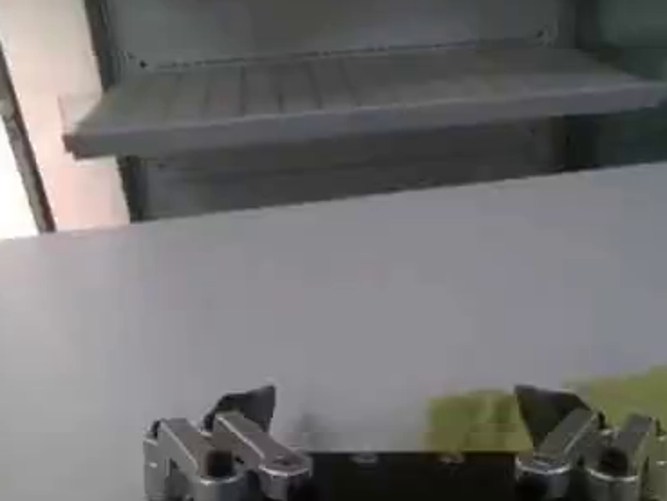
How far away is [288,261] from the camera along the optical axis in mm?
349

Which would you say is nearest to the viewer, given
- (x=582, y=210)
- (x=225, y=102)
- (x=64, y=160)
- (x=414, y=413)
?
(x=414, y=413)

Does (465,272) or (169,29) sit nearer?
(465,272)

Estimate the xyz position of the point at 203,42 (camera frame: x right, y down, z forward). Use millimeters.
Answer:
(-245, -393, 1133)

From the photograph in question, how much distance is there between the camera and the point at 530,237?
354 millimetres

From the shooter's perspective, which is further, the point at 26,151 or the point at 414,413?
the point at 26,151

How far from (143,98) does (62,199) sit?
1.533 feet

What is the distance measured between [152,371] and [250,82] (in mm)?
840

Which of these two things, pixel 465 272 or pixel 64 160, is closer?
pixel 465 272

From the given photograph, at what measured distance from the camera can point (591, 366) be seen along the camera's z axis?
0.826ft

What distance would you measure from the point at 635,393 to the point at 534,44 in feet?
3.623

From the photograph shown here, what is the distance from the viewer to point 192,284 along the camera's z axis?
0.330m

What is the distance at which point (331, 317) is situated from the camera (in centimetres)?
29.4

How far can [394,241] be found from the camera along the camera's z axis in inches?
14.15

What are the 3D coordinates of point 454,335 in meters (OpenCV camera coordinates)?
(0.057, 0.039, 0.276)

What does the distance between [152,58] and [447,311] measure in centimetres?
101.0

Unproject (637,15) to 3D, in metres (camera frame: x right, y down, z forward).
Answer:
(0.510, -0.394, 0.971)

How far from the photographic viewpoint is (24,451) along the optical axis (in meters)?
0.230

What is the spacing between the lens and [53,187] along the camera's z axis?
1311mm

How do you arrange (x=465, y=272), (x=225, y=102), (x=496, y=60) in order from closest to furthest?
(x=465, y=272) → (x=225, y=102) → (x=496, y=60)

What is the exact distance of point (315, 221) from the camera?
0.394 metres

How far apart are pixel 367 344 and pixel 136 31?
1.022m

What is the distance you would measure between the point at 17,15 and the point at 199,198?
19.41 inches
